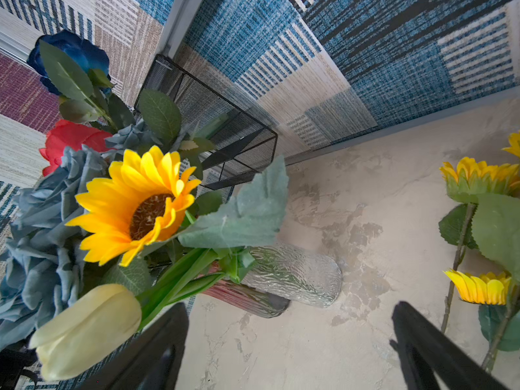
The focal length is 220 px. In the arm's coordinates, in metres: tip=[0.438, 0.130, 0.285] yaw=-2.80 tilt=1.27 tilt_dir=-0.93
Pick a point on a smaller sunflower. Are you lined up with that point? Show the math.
Smaller sunflower: at (486, 290)
Spot straight below the gripper: (458, 360)
Offset right in the picture: about 0.056 m
Offset up in the picture: about 0.048 m
Picture right, in the arm's axes = (cos(yaw), sin(yaw)) = (cos(-2.80), sin(-2.80)) = (-0.942, -0.335)
Picture up, in the arm's axes = (-sin(yaw), cos(yaw)) = (0.335, -0.942)
Move = offset right * picture right + offset up * picture up = 0.056 * (-0.942, -0.335) + 0.048 * (0.335, -0.942) = (-0.037, -0.064) m
New position = tip + move = (0.438, 0.130) + (-0.037, -0.064) = (0.401, 0.066) m
Distance to move = sqrt((-0.037)^2 + (-0.064)^2) = 0.074 m
Lined up (within 0.02 m)? 0.074 >= 0.02, so no
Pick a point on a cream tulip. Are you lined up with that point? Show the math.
Cream tulip: at (71, 343)
Spot straight below the gripper: (458, 360)
Offset right in the picture: about -0.089 m
Offset up in the picture: about -0.006 m (measured in the arm's xy plane; from this camera angle, the point appears above the landing spot)
Picture right, in the arm's axes = (cos(yaw), sin(yaw)) = (cos(-2.80), sin(-2.80)) = (-0.942, -0.335)
Picture up, in the arm's axes = (-sin(yaw), cos(yaw)) = (0.335, -0.942)
Move = offset right * picture right + offset up * picture up = -0.089 * (-0.942, -0.335) + (-0.006) * (0.335, -0.942) = (0.082, 0.035) m
New position = tip + move = (0.438, 0.130) + (0.082, 0.035) = (0.520, 0.165) m
Distance to move = sqrt(0.082^2 + 0.035^2) = 0.089 m
Lined up (within 0.02 m)? 0.089 >= 0.02, so no
